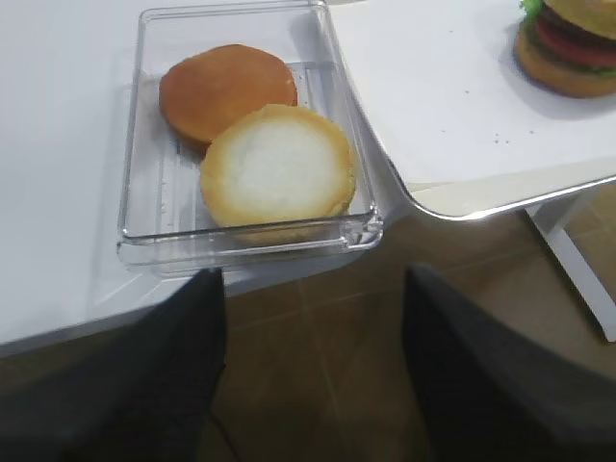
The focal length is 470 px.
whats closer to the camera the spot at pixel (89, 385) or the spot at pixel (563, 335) The spot at pixel (89, 385).
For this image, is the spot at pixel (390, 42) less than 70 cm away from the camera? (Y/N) Y.
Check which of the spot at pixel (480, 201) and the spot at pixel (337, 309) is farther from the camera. The spot at pixel (337, 309).
